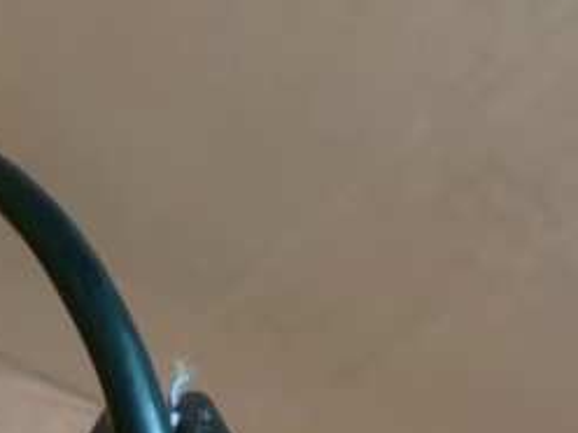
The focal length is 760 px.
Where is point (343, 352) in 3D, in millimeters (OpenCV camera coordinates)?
(43, 115, 671)

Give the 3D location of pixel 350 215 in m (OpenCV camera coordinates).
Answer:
(0.042, -0.002, 0.562)

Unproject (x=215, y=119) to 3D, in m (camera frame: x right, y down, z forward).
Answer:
(-0.050, -0.065, 0.504)

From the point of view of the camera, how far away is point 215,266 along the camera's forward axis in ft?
1.980

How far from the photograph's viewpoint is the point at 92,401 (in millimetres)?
731

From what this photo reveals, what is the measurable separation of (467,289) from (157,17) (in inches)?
12.58

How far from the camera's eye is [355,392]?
70.7 cm

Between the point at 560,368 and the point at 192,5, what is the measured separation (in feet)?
1.435

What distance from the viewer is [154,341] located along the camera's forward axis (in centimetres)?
66.9

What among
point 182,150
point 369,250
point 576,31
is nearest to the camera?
point 576,31

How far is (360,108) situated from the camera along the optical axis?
0.496 m

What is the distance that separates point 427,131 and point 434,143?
0.011 m

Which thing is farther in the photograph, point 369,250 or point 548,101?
point 369,250

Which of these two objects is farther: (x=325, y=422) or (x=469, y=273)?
(x=325, y=422)

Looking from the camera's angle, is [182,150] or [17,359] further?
[17,359]

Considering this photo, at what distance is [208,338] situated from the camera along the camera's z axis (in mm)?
663

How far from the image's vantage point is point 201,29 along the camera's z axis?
0.457 metres

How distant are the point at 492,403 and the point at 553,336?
10.0 centimetres

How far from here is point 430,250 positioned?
0.584 m

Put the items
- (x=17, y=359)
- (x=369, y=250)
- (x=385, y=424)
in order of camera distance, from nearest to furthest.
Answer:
(x=369, y=250) < (x=17, y=359) < (x=385, y=424)

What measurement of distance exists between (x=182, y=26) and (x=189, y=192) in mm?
137

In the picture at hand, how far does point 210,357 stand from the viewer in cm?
68.1

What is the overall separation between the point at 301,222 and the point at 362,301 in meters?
0.098
